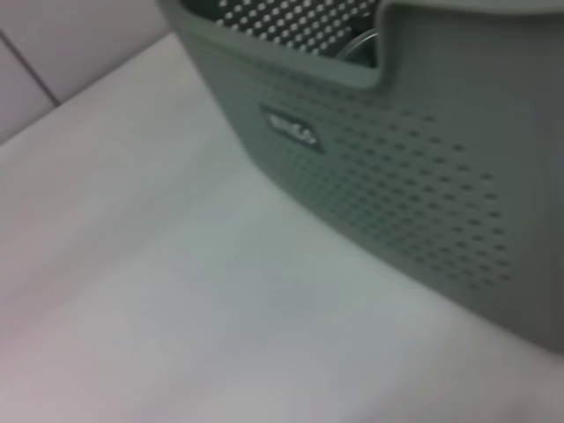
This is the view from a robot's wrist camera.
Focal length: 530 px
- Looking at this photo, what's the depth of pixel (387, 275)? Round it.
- 13 in
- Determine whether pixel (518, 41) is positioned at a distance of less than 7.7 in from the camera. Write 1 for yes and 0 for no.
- 1
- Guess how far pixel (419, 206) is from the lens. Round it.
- 9 in
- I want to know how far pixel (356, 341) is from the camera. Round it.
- 12 in
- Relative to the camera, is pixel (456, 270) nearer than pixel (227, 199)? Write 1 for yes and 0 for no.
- 1
